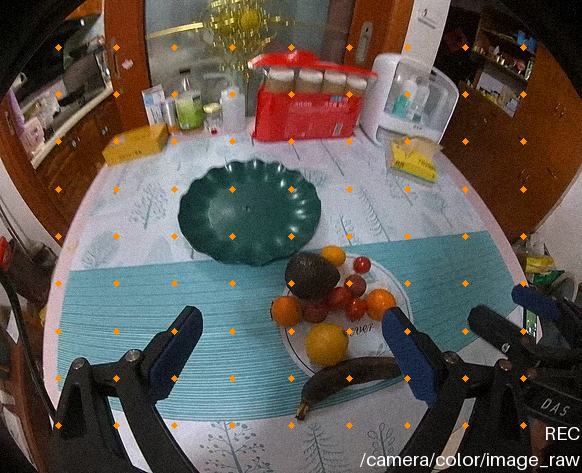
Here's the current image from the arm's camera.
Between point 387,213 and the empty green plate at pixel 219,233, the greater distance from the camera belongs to point 387,213.
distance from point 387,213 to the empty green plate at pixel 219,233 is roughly 12.6 in
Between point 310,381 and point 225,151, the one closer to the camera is point 310,381.
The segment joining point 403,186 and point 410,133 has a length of 7.4 in.
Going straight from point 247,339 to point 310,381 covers 3.7 in.
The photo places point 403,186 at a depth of 18.7 in.
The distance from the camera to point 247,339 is 10.3 in.
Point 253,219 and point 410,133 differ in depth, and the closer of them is point 253,219.
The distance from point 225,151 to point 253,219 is 9.2 in.
